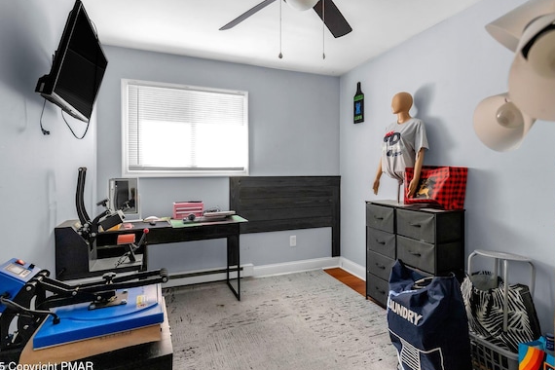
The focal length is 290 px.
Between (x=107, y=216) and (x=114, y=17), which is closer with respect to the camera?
(x=107, y=216)

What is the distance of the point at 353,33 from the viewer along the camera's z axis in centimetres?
259

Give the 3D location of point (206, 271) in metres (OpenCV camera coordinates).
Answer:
(-0.79, 0.95, 3.29)

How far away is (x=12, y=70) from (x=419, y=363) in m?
2.35

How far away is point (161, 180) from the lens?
3.10m

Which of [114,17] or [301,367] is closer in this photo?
[301,367]

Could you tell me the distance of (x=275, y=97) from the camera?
3.54 m

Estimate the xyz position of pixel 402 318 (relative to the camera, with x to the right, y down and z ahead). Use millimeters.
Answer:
(695, 740, 1636)

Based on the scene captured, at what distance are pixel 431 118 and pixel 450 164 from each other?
0.44m

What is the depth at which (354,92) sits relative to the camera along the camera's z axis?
3.55 meters

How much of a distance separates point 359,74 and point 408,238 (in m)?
2.05

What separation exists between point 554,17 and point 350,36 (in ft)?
7.76

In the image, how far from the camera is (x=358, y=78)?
3.46 meters

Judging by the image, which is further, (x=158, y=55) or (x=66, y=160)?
(x=158, y=55)

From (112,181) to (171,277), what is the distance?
3.89 feet

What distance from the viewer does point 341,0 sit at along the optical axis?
2.09 metres

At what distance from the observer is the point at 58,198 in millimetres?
1723

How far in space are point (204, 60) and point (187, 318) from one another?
2621mm

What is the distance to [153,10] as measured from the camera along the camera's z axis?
2.25 meters

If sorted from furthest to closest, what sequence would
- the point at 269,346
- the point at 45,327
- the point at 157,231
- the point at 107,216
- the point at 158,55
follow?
1. the point at 158,55
2. the point at 157,231
3. the point at 269,346
4. the point at 107,216
5. the point at 45,327

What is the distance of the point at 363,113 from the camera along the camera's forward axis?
3377 millimetres

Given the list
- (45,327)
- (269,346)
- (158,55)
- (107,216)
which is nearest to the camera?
(45,327)

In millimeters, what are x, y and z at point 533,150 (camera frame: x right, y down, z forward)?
(1630, -223, 1844)
